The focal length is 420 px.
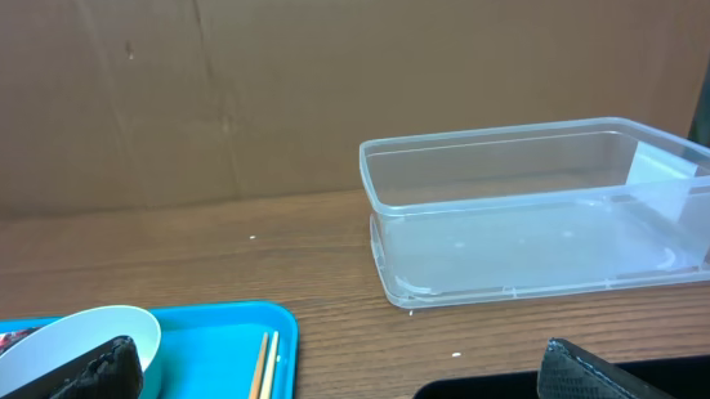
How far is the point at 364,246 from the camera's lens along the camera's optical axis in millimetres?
492

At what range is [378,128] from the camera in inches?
23.81

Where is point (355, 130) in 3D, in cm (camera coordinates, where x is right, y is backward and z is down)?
(-0.1, -60.5, -9.9)

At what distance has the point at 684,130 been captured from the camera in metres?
0.63

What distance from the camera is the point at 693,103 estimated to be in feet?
1.99

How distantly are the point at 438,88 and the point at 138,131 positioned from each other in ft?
1.42

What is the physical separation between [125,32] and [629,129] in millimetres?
630

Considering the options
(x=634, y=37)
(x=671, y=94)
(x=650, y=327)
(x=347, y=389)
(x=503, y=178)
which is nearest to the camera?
(x=347, y=389)

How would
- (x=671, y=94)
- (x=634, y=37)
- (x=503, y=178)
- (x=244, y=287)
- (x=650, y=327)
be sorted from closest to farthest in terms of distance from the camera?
(x=650, y=327), (x=244, y=287), (x=503, y=178), (x=634, y=37), (x=671, y=94)

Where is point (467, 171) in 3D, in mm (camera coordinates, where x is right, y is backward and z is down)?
(135, -511, -33)

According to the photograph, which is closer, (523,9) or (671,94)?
(523,9)

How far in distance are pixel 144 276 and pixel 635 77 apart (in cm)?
68.7

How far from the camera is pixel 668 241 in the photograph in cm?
38.4

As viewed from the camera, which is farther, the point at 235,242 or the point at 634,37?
the point at 634,37

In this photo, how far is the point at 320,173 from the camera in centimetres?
63.1

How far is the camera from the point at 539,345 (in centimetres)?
33.4

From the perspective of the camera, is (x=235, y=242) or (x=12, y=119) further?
(x=12, y=119)

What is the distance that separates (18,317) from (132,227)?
0.20 meters

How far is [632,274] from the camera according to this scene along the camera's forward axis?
0.39m

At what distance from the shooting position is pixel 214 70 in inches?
22.01

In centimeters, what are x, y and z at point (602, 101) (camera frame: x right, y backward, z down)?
(34.7, -60.1, -13.8)

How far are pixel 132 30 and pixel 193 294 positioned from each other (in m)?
0.36

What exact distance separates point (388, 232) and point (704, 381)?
0.22 metres
